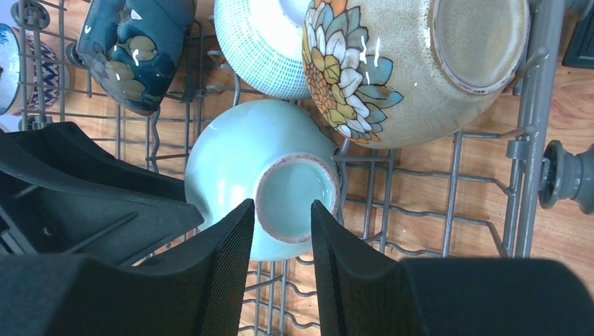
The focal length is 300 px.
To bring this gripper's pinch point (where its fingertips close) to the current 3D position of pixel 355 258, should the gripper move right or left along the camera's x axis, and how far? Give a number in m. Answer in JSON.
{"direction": "right", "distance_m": 0.022}

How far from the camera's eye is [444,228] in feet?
0.70

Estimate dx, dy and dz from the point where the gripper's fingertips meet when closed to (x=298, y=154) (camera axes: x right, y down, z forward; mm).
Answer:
(9, -26, 23)

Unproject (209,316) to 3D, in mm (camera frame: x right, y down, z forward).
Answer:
(-20, 36, 72)

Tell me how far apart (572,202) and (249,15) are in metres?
0.23

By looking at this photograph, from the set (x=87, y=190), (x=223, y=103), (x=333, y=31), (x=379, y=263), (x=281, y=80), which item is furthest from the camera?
(x=223, y=103)

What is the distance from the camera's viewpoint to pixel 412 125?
5.63 inches

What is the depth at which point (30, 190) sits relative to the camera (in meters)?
0.17

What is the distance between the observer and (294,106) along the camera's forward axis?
21.0cm

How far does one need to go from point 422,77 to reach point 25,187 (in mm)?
211

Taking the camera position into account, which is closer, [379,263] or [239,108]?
[379,263]

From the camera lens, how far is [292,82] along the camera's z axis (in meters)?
0.20

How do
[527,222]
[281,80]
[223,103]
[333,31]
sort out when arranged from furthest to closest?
1. [223,103]
2. [281,80]
3. [333,31]
4. [527,222]

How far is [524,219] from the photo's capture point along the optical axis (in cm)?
11.9

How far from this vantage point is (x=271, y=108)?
199mm

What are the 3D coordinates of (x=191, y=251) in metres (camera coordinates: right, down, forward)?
(-0.028, 0.023, 0.082)

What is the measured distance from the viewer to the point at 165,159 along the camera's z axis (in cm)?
35.3

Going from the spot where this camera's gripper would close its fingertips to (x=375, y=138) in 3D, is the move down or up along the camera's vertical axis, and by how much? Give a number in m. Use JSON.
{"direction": "up", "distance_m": 0.035}

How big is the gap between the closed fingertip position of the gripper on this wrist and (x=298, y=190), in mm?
30

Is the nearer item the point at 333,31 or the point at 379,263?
the point at 379,263

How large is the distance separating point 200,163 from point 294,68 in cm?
8.4

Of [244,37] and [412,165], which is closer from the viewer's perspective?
[244,37]

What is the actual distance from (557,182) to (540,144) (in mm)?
17

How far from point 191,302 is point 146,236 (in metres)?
0.14

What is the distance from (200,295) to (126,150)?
382 mm

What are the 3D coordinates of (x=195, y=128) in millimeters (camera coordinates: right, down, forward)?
(-107, -41, 327)

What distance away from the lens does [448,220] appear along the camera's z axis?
0.21 m
